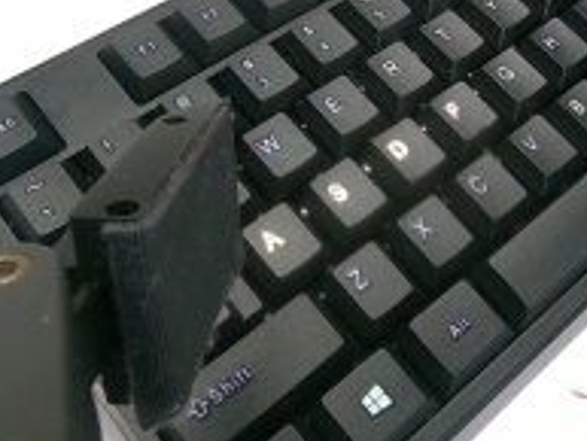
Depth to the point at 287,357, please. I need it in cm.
13 centimeters
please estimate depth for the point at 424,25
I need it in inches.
7 inches
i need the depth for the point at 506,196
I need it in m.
0.15 meters
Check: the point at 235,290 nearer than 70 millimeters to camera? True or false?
False
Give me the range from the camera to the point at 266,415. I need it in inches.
5 inches
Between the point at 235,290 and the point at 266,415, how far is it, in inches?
1 inch
